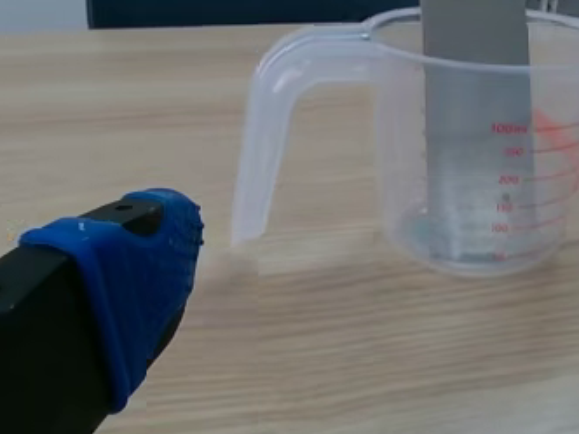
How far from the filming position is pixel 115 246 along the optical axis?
0.328ft

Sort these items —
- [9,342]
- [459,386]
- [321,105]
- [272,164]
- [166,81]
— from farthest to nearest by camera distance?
[166,81]
[321,105]
[272,164]
[459,386]
[9,342]

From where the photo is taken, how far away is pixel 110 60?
52.8 centimetres

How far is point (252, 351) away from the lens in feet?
0.741

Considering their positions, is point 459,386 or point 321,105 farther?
point 321,105

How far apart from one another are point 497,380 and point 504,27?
0.144 m

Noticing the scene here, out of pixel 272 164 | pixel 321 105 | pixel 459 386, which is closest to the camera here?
pixel 459 386

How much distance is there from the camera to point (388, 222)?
0.270 m

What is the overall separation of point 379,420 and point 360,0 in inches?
25.37

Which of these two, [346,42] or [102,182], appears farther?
[102,182]

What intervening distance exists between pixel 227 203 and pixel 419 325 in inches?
4.72

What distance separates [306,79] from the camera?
0.239 meters

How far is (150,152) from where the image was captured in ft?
1.225

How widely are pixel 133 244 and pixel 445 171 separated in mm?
144

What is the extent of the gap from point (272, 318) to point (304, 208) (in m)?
0.083

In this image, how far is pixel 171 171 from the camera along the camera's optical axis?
35.0 cm

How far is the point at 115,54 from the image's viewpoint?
0.538 metres

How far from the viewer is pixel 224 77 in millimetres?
489

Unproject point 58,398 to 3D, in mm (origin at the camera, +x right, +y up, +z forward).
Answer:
(-30, -24, 92)

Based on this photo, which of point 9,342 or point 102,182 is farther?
point 102,182

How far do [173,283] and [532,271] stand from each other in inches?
7.32

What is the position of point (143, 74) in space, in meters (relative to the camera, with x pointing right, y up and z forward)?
(-0.100, 0.100, 0.497)

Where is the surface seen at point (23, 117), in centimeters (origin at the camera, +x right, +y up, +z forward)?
(-15.3, 5.7, 41.9)
